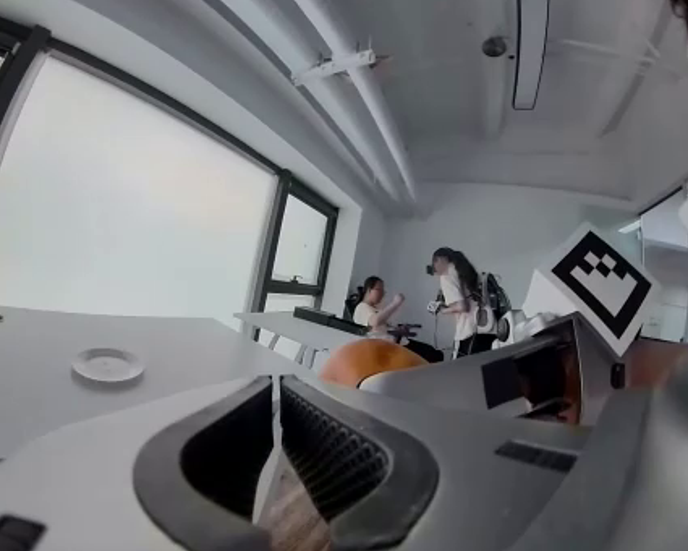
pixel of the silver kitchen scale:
no silver kitchen scale in this image
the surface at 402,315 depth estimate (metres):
3.07
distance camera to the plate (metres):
0.33
